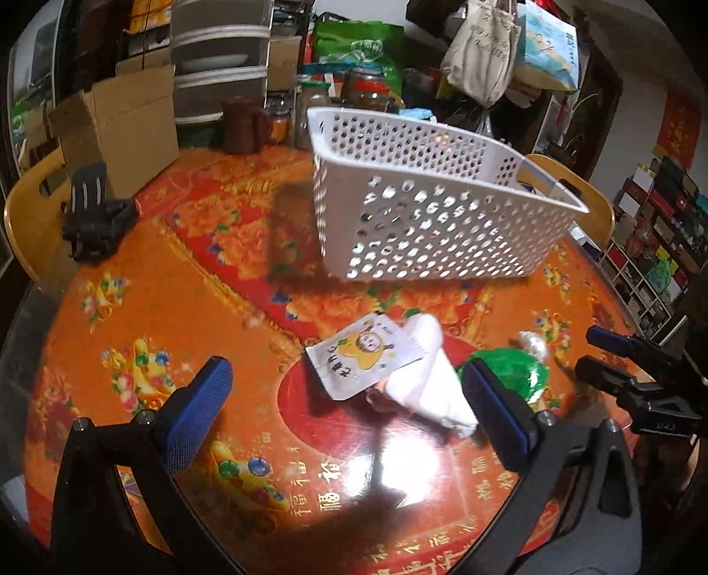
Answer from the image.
Give me the range from the camera to the brown jug seen at (244,126).
Approximately 42.4 centimetres.
Please report the distance between the lens and the spot at (552,120).
145.9 centimetres.
Need the farther of the spot at (190,142) and the spot at (425,322) from the camera.
The spot at (190,142) is farther.
